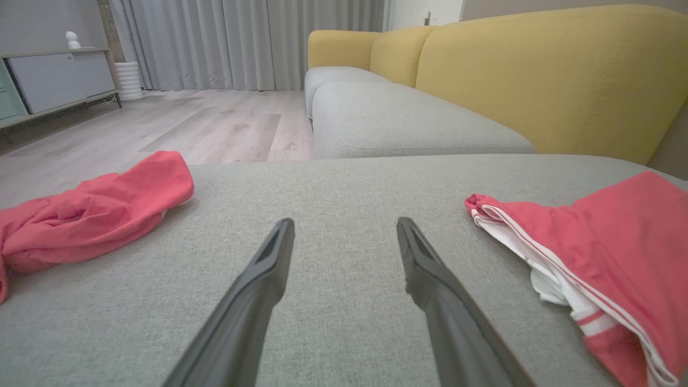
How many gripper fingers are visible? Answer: There are two gripper fingers visible.
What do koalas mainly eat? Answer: Eucalyptus leaves
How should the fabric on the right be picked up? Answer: Pinch a fold gently and lift
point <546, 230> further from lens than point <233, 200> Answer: no
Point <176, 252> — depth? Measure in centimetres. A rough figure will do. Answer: 22 centimetres
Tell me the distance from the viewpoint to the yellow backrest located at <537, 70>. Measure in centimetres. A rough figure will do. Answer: 74 centimetres
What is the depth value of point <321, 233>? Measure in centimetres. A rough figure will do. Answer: 25 centimetres
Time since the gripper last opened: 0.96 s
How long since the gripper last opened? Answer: The gripper last opened 0.96 s ago.
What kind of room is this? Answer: It looks like a living room with a sofa and a wood-look floor.
